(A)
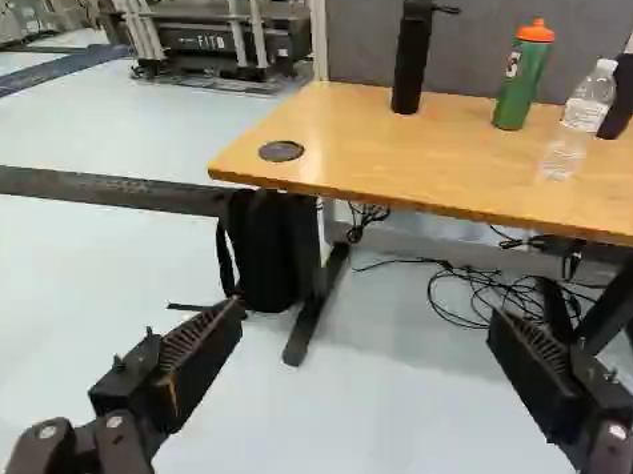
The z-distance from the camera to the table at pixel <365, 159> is 0.683 m.
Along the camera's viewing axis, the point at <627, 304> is 0.720 m out.
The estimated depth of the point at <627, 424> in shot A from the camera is 0.089 m.
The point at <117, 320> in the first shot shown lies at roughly 1.263 m from the camera.
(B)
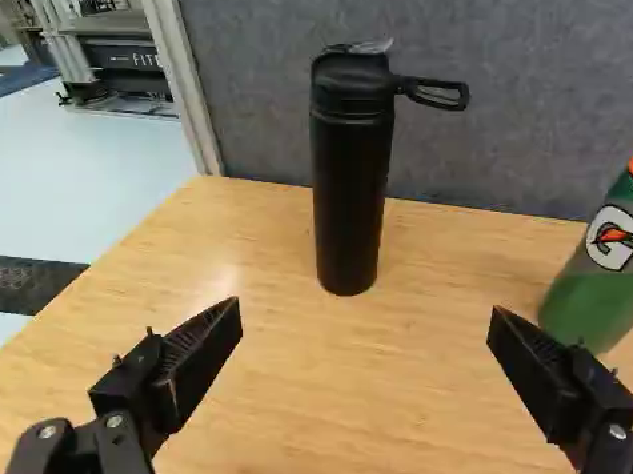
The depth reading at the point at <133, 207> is 1.820 m.
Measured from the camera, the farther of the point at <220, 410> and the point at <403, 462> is the point at <220, 410>.
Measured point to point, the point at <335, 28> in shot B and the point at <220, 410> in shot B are 0.470 m apart.
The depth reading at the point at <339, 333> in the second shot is 0.350 m.
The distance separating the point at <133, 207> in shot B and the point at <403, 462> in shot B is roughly 1.901 m.
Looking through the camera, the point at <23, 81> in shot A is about 3.648 m away.
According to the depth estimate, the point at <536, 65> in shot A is 0.608 m from the camera.
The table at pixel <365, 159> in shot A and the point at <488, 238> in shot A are 0.929 m apart.
